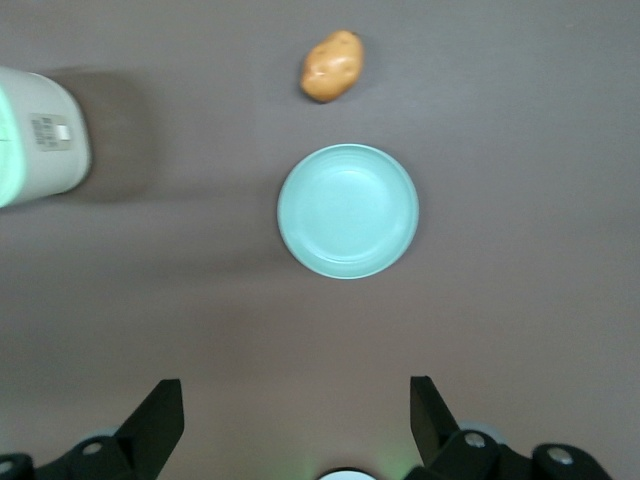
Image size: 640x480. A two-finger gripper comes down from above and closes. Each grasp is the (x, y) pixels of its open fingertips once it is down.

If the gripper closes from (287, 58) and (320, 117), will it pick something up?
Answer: No

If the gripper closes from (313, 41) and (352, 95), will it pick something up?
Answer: Yes

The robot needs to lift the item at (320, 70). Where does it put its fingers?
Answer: [[312, 41], [351, 97]]

